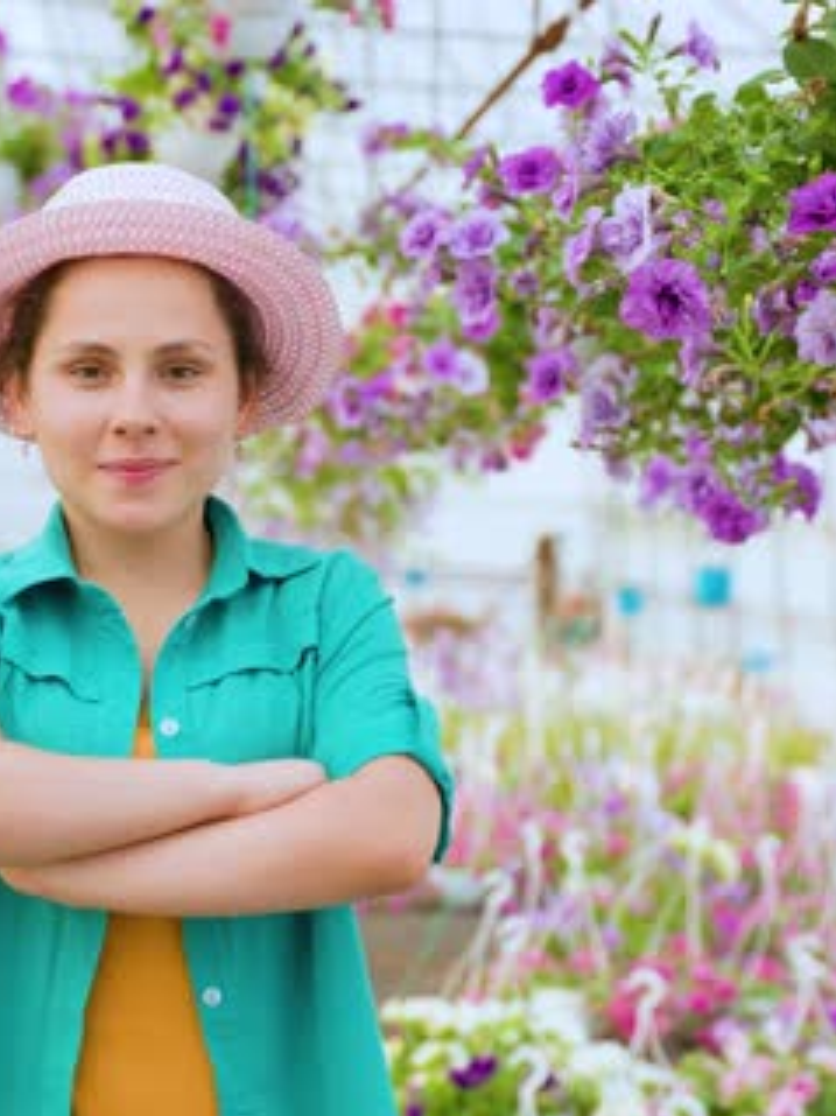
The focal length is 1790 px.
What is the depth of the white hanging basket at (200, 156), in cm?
340.0
